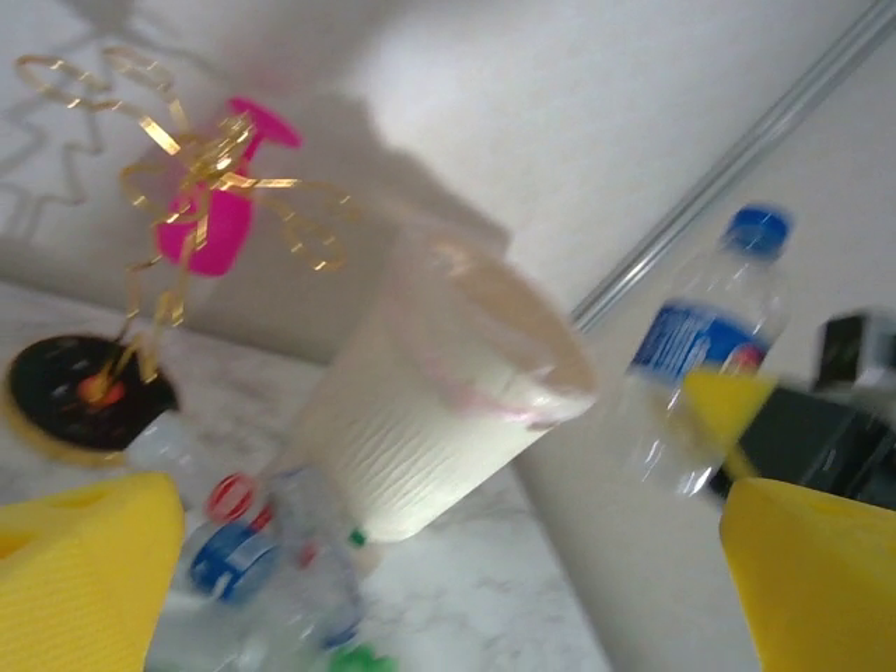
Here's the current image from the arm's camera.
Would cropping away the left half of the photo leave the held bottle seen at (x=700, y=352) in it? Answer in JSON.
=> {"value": "yes"}
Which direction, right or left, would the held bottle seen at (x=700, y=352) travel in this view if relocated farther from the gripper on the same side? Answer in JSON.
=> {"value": "right"}
